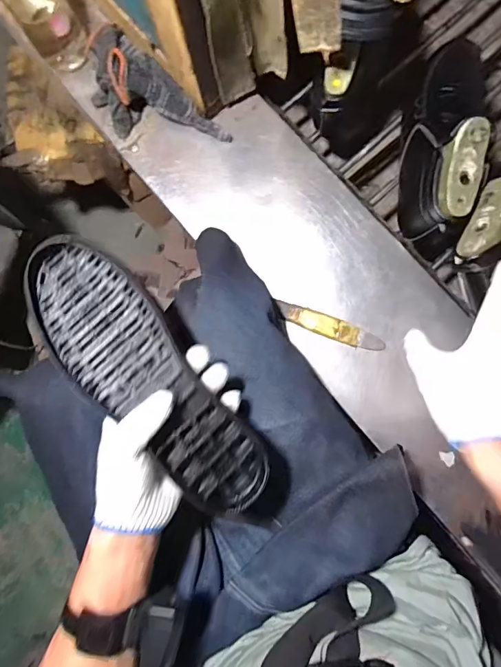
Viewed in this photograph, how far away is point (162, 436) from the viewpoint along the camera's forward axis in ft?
1.262

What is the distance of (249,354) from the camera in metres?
0.457

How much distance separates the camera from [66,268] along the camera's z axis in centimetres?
39.4

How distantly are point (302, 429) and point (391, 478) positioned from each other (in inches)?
4.64

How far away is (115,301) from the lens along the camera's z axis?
15.81 inches

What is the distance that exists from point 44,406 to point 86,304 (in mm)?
139

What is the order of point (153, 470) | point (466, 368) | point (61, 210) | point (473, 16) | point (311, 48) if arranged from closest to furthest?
point (153, 470) → point (466, 368) → point (311, 48) → point (473, 16) → point (61, 210)

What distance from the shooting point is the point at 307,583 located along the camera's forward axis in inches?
16.71

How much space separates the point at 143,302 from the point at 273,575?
30.6 cm

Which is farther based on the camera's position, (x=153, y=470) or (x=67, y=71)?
(x=67, y=71)

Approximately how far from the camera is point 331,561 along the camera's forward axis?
0.431m

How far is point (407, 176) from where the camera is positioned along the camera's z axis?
0.579m

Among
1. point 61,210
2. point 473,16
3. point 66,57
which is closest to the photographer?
point 66,57

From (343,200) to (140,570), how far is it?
1.661 feet

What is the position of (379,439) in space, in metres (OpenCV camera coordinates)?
(0.170, 0.140, 0.554)

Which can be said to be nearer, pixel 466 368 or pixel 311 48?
pixel 466 368

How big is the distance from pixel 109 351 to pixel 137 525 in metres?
0.159

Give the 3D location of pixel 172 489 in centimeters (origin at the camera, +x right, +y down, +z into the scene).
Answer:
(-7.3, 14.7, 39.4)

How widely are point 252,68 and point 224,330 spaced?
1.235 ft

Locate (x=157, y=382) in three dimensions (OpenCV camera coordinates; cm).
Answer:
(-8.8, 4.7, 39.8)

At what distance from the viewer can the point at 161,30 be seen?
48.7 cm

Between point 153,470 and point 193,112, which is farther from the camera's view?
point 193,112

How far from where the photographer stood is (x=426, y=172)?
534 millimetres
